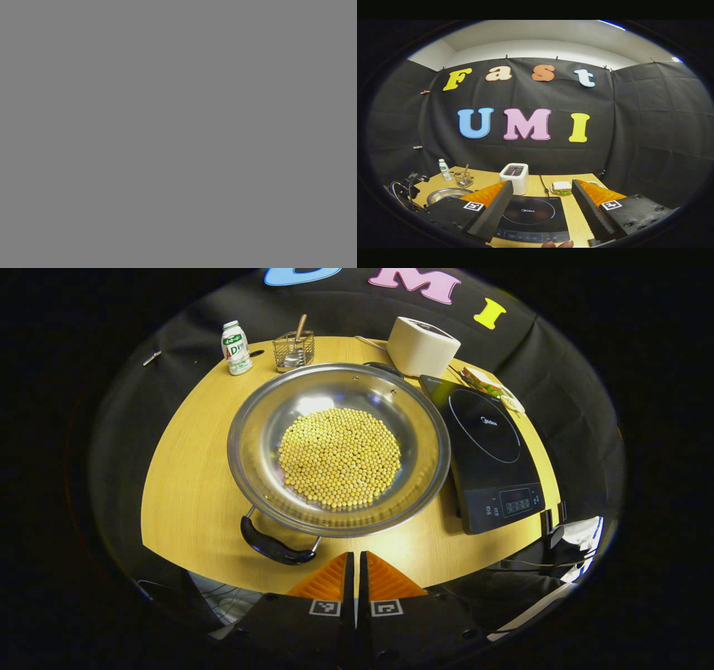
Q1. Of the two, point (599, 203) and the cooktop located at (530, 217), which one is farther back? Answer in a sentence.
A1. The cooktop located at (530, 217) is further.

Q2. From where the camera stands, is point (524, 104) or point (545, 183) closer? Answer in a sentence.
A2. Point (545, 183) is the nearer one.

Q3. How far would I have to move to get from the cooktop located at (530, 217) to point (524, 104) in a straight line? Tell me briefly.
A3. ~836 mm

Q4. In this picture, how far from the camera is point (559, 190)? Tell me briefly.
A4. Close to 485 mm.

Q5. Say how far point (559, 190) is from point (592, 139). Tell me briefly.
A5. Roughly 605 mm in a straight line.

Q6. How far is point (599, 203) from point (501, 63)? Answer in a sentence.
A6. It comes to 1214 mm.

